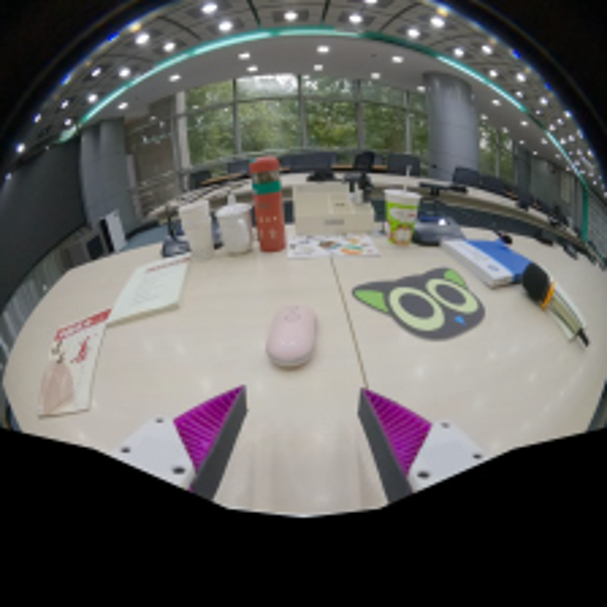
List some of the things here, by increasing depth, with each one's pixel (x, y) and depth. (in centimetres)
pink computer mouse: [294, 329]; 28.6 cm
cat face mouse pad: [434, 304]; 34.9 cm
green paper cup: [399, 204]; 46.6 cm
white cup: [196, 220]; 48.3 cm
white mug: [234, 220]; 48.7 cm
red bottle: [269, 210]; 48.9 cm
sticker sheet: [342, 245]; 55.8 cm
beige box: [318, 210]; 62.3 cm

